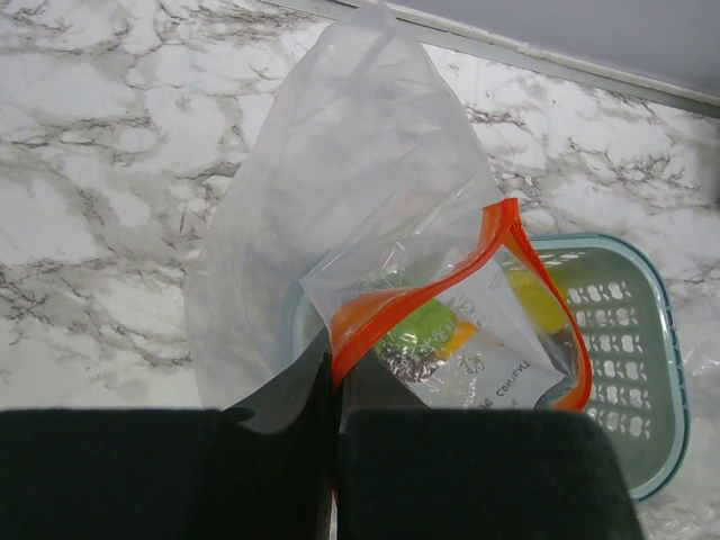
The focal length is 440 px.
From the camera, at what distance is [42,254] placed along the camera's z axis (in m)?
0.412

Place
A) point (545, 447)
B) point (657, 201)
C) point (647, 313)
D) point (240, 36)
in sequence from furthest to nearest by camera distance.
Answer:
point (657, 201) > point (240, 36) > point (647, 313) > point (545, 447)

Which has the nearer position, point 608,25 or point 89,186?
point 89,186

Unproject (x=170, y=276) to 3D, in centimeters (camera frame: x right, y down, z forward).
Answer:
(-19.1, 0.0, 43.2)

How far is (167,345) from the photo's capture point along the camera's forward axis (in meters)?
0.423

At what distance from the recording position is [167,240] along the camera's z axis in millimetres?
436

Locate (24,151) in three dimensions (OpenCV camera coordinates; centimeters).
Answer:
(-32.8, -12.0, 42.0)

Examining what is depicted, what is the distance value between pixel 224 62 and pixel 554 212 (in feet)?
1.351

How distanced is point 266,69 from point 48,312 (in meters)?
0.328

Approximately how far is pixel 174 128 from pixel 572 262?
0.405 meters

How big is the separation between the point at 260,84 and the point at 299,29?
0.083 metres

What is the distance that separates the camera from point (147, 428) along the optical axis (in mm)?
32

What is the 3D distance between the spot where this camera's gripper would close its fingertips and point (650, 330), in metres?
0.302

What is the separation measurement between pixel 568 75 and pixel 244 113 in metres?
0.408

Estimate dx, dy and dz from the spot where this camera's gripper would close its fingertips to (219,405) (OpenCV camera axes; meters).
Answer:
(-0.130, 0.105, 0.270)

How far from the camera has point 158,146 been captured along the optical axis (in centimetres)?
44.6

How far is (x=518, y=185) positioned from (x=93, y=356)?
486 mm

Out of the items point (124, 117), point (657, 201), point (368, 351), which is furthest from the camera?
point (657, 201)

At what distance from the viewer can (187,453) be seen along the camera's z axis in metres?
0.031

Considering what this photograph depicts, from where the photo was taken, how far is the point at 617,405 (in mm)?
370

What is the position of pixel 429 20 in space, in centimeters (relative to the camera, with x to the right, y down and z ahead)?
(7.9, -30.9, 53.0)

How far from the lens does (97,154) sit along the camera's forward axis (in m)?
0.433

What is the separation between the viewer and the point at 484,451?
31 millimetres

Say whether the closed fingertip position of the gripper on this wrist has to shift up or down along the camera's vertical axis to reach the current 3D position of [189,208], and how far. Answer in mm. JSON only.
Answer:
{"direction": "up", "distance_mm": 86}

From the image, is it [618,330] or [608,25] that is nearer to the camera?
[618,330]

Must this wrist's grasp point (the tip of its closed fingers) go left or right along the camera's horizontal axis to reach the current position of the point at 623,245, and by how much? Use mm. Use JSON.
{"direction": "right", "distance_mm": 210}

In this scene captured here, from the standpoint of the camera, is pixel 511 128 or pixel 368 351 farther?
pixel 511 128
